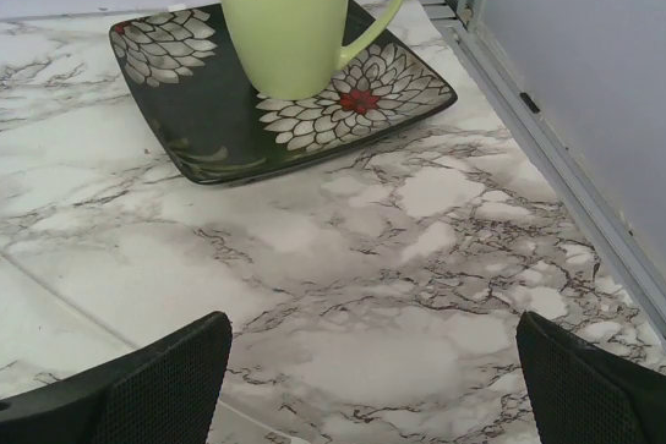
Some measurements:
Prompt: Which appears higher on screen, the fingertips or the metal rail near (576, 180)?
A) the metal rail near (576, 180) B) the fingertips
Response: A) the metal rail near (576, 180)

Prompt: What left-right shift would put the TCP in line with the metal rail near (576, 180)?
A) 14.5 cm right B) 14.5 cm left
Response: A) 14.5 cm right

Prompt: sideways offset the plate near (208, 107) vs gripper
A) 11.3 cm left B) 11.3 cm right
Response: A) 11.3 cm left

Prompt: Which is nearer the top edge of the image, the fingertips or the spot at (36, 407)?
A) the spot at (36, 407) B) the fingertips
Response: B) the fingertips

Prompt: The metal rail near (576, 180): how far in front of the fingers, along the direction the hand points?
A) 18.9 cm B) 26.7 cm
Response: A) 18.9 cm

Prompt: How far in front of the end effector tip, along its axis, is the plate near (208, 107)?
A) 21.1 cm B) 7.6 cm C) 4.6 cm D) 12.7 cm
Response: A) 21.1 cm

